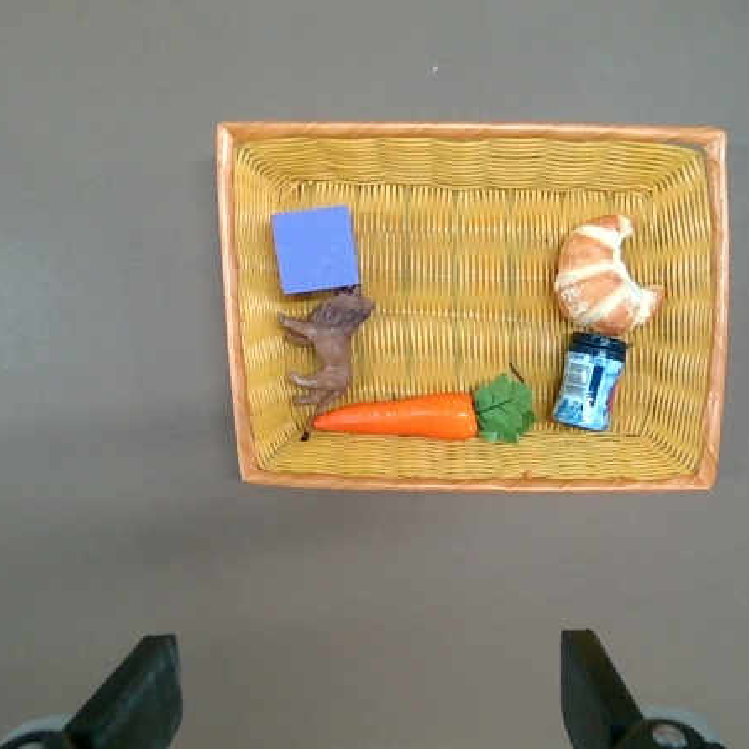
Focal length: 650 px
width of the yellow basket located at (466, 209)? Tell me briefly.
0.395 metres, roughly.
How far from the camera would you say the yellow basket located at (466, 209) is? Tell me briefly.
Roughly 0.556 metres.
